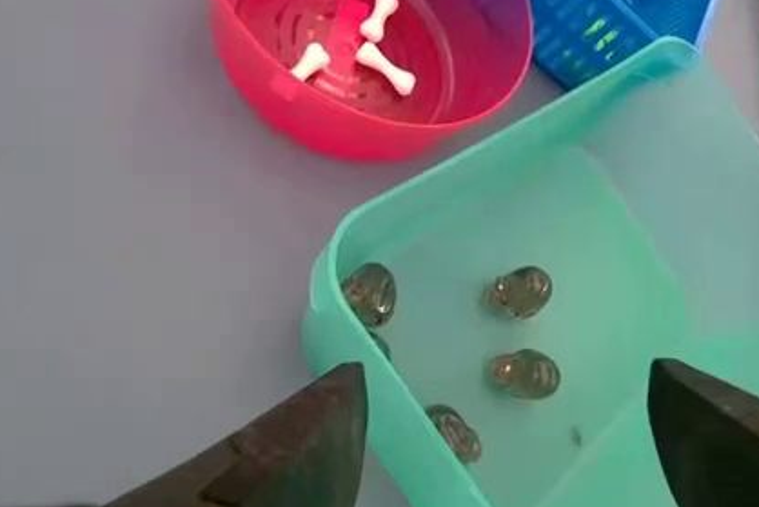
Input: If the blue basket at pixel x=594, y=22 gets towed away from the middle of the image, which side goes first, right or left?
Output: Right.
Input: If the picture stays fixed, which way must the frame move to put the blue basket at pixel x=594, y=22 in the centre, left or right?
Output: Right.
